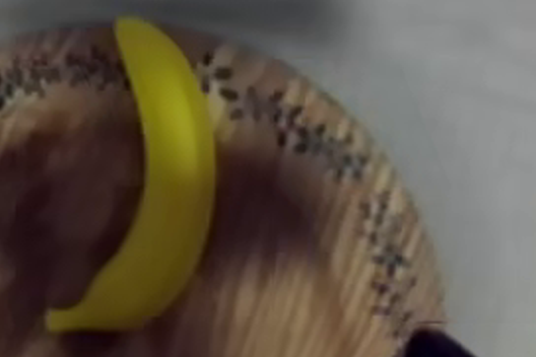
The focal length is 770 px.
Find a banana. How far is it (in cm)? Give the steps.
Location: (138, 283)
Endpoints: (114, 330), (179, 49)
Span in pixels = √((179 - 114)² + (330 - 49)²) = 288 px
True span ≈ 12.8 cm
Depth = focal length × true span / span in pixels = 770 × 12.8 / 288 = 34.2 cm
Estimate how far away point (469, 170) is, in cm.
35.4
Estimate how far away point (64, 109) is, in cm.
35.5
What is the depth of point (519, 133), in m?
0.354
